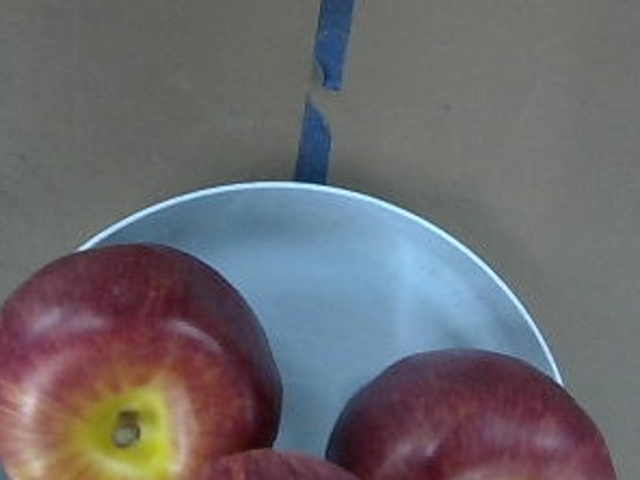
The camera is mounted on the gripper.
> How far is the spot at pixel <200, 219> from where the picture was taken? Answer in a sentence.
I'd estimate 28.9 centimetres.
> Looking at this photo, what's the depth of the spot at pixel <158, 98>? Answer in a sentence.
It's 30.0 centimetres away.
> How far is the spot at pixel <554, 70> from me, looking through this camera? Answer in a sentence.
I'd estimate 30.7 centimetres.
